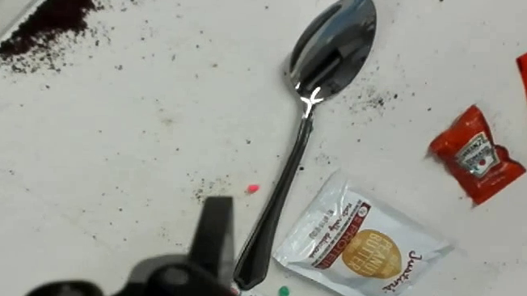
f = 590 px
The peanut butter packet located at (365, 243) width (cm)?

6.7 cm

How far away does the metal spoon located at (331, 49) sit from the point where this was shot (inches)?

12.3 in

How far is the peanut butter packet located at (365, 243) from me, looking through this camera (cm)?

37.7 cm

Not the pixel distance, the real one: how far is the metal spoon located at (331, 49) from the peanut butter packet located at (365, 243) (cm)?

13.2 cm

